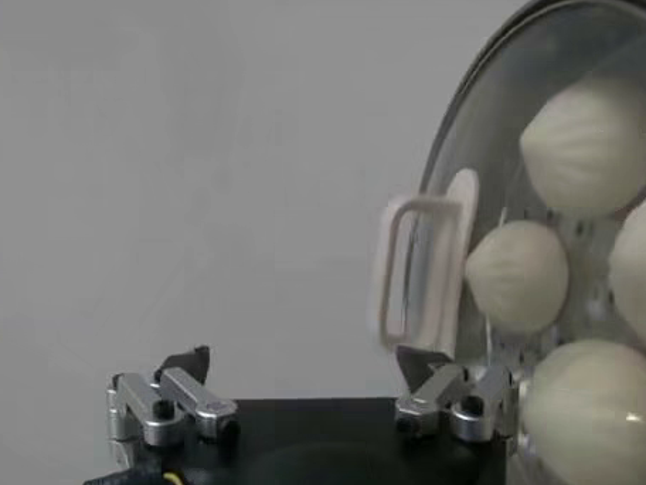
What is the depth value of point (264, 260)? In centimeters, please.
54.8 cm or so.
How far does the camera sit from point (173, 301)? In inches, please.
Depth: 21.1 in.
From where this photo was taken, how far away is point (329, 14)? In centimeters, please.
Approximately 54.2 cm.
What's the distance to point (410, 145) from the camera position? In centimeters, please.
Close to 56.2 cm.
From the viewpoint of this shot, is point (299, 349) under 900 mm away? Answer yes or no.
Yes
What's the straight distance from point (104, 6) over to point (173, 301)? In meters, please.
0.347 m
